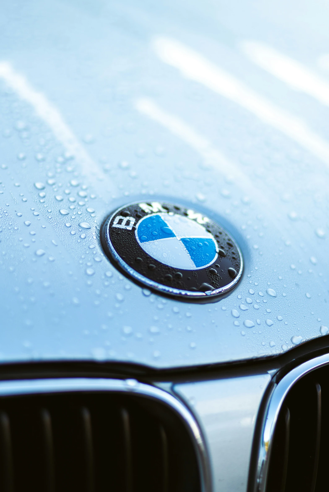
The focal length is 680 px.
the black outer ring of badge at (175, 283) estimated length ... 7.8 cm
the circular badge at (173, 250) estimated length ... 8.1 cm
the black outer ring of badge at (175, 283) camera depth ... 35.7 cm
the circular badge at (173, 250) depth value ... 37.4 cm
